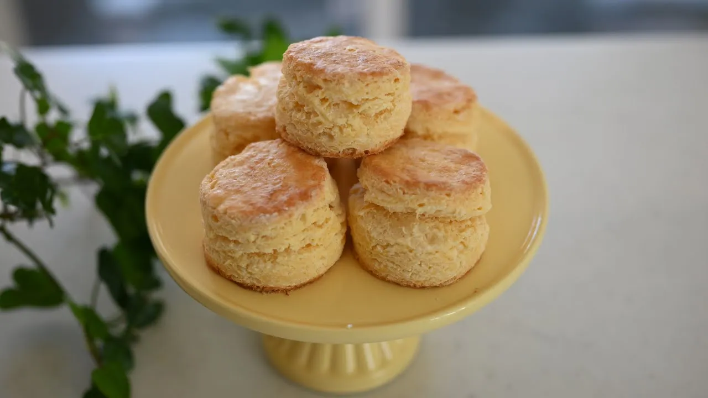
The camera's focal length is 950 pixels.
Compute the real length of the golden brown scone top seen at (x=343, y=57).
0.056 metres.
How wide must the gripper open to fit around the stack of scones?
0.126 metres.
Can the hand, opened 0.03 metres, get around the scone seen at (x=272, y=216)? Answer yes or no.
No.
